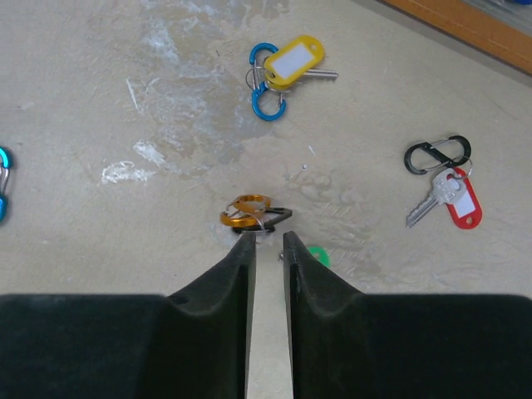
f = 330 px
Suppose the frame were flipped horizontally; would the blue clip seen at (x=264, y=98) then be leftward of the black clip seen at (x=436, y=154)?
no
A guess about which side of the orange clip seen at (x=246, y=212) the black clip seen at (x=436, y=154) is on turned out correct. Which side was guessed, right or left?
right
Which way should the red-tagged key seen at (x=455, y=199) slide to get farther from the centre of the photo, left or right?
right
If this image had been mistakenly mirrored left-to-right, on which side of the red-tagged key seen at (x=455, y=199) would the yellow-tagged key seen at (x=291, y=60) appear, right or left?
right
